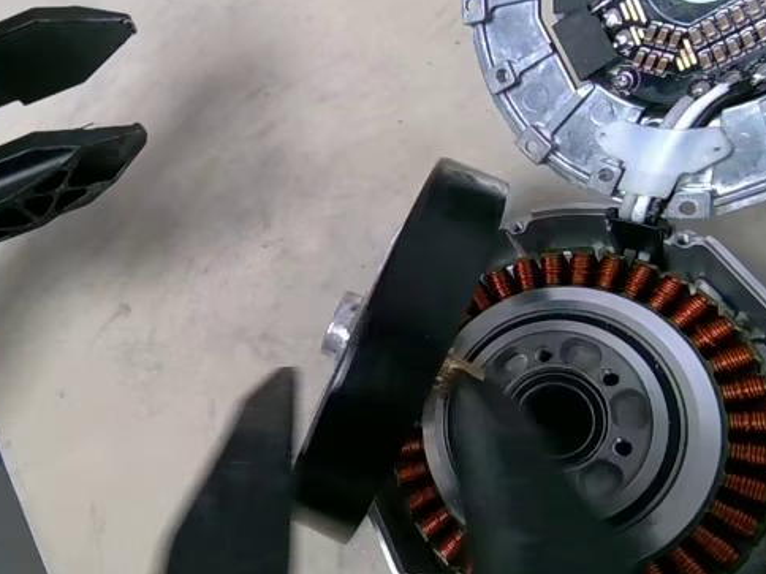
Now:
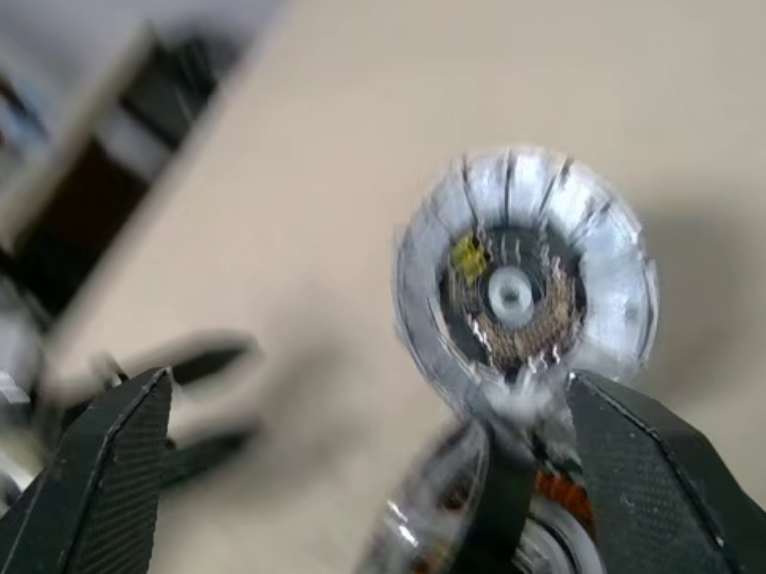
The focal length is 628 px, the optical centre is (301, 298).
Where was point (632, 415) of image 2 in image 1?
on the gripper
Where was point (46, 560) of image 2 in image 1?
on the gripper
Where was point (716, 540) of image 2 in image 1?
on the gripper
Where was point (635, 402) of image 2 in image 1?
on the gripper
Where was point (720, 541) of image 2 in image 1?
on the gripper
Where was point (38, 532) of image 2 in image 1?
on the gripper
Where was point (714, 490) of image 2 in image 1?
on the gripper
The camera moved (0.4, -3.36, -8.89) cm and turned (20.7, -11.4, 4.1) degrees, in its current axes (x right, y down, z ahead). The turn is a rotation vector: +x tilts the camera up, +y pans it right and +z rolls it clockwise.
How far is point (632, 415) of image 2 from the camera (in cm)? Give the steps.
Match in image 1: it moves with the camera, so can't triangulate
Depth ≈ 8.6 cm
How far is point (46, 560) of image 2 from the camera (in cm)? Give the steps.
Match in image 1: it moves with the camera, so can't triangulate
Depth ≈ 6.5 cm
